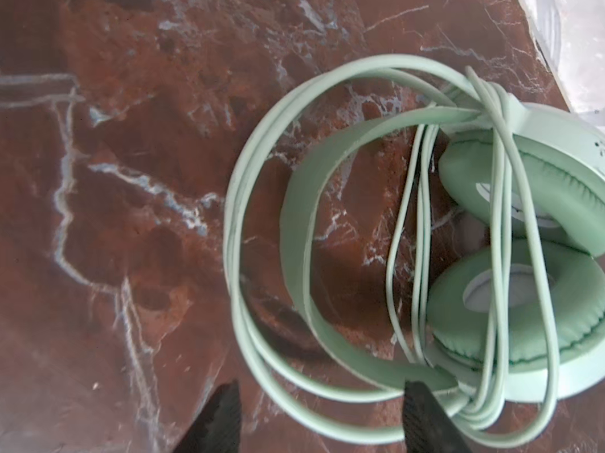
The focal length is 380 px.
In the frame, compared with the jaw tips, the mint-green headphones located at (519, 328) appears higher.
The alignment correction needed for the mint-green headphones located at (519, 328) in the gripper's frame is 0.098m to the right and 0.053m down.
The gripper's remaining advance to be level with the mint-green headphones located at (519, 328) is 0.076m.
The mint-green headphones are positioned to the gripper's right.
